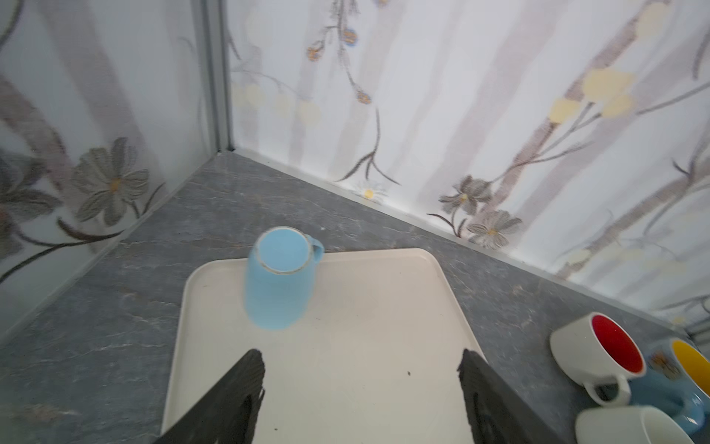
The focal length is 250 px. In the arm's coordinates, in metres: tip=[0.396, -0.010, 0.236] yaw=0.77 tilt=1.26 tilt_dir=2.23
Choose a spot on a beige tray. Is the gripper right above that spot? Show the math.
Beige tray: at (384, 346)
Where the gripper would land: (286, 435)
Offset right in the image ≈ 0.111 m
Offset up in the image ≈ 0.090 m
Image right, in the arm's axes = (cos(yaw), sin(yaw)) = (cos(0.77), sin(0.77)) = (0.718, 0.696)
Image up, in the arm's axes = (-sin(yaw), cos(yaw)) = (-0.696, 0.718)
Move = offset right × image right + offset up × image up = 0.111 × (0.718, 0.696) + 0.090 × (-0.696, 0.718) = (0.017, 0.142) m
Goal = tip + move = (0.396, -0.010) + (0.017, 0.142) = (0.413, 0.132) m
Distance to move = √(0.017² + 0.142²) = 0.143 m
Lined up (within 0.02 m)? 0.143 ≥ 0.02, so no
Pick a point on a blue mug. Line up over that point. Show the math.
Blue mug: at (280, 276)
Where the gripper would land: (286, 435)
Offset right in the image ≈ -0.039 m
Offset up in the image ≈ 0.103 m
Image right, in the arm's axes = (cos(yaw), sin(yaw)) = (cos(0.77), sin(0.77)) = (0.718, 0.696)
Image up, in the arm's axes = (-sin(yaw), cos(yaw)) = (-0.696, 0.718)
Move = offset right × image right + offset up × image up = -0.039 × (0.718, 0.696) + 0.103 × (-0.696, 0.718) = (-0.100, 0.047) m
Goal = tip + move = (0.396, -0.010) + (-0.100, 0.047) = (0.296, 0.037) m
Distance to move = √((-0.100)² + 0.047²) = 0.110 m
Lined up already (within 0.02 m)? 0.110 ≥ 0.02, so no
